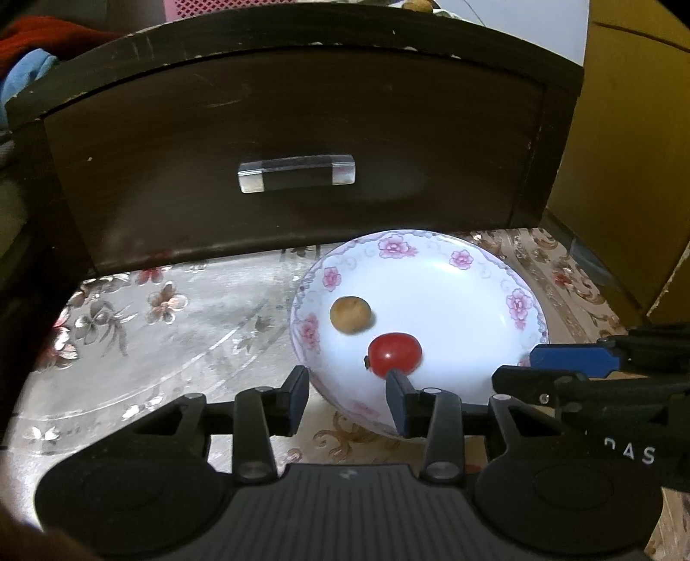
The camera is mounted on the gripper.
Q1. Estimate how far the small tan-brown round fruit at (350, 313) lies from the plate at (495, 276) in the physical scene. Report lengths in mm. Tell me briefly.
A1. Around 125mm, point to point.

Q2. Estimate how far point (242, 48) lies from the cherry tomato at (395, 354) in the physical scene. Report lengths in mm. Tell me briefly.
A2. Around 230mm, point to point.

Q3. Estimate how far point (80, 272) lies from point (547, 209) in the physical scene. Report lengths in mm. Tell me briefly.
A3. Around 1047mm, point to point.

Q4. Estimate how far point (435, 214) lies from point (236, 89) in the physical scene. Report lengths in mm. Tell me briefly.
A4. Around 209mm, point to point.

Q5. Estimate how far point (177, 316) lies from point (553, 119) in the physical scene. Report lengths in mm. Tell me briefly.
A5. Around 389mm, point to point.

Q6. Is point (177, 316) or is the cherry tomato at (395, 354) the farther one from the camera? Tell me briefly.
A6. Probably point (177, 316).

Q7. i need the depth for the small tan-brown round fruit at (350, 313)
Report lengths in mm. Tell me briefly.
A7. Roughly 214mm.

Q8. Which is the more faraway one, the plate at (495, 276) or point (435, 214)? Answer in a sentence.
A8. Point (435, 214) lies farther out.

